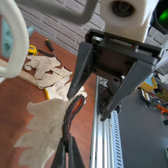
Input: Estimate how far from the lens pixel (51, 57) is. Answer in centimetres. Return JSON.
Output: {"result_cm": 49.7}
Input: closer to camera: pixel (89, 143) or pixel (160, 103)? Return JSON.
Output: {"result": "pixel (89, 143)"}
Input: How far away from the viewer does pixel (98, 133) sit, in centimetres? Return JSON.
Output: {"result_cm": 39.0}
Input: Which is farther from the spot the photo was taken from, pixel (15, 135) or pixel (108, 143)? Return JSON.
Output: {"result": "pixel (108, 143)"}
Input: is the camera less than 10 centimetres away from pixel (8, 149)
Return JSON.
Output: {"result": false}
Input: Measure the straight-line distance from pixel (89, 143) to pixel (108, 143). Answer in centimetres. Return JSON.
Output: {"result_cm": 8.8}
